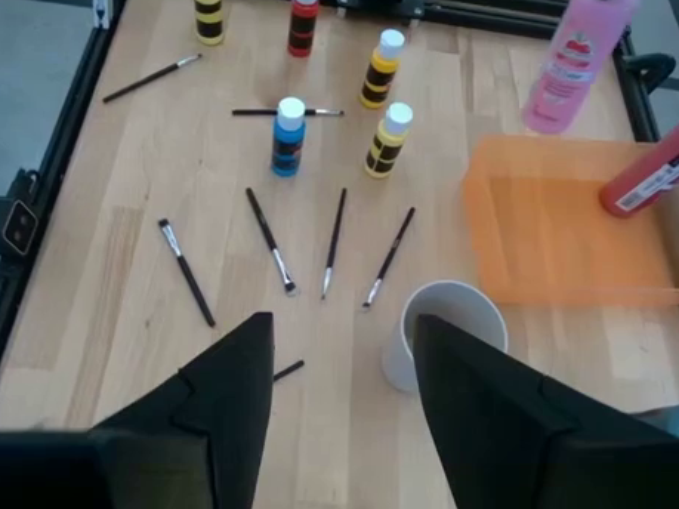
[request] For this image, determine the depth of pixel x=119, y=404. Answer in millimetres.
[reply] 428
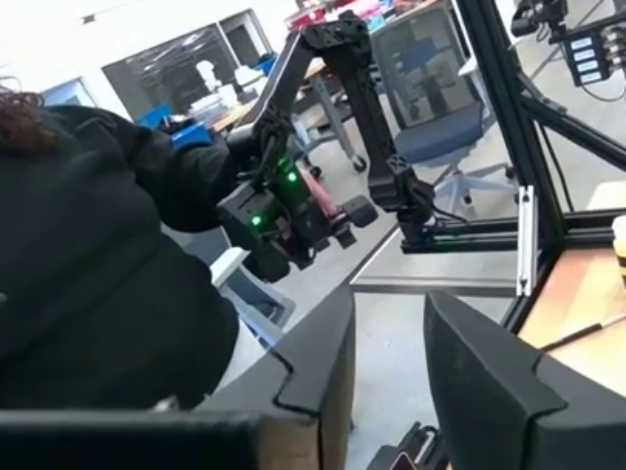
[request] For this image, determine the depth of pixel x=543, y=345. Answer in millimetres.
[reply] 563
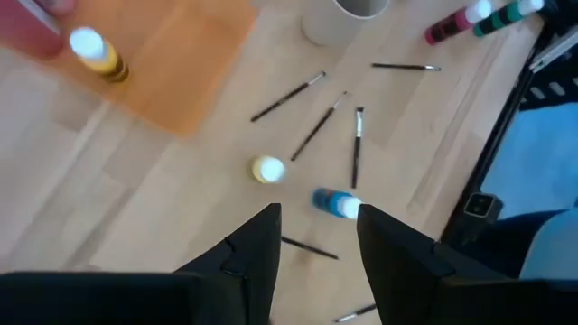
[request] For this image, determine the depth of pixel x=269, y=177. Answer in millimetres.
[reply] 328
